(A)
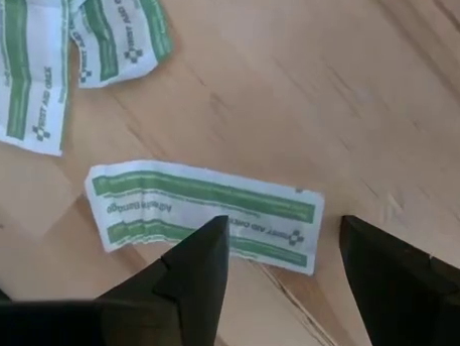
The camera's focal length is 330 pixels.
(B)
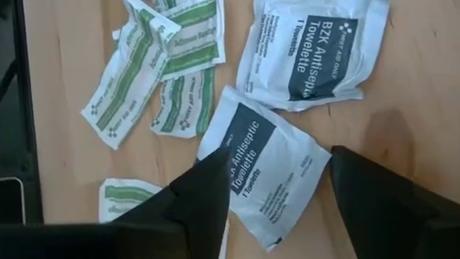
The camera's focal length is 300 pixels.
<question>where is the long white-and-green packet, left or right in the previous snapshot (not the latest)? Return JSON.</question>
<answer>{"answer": "left"}</answer>
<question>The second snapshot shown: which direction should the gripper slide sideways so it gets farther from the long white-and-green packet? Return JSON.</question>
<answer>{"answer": "right"}</answer>
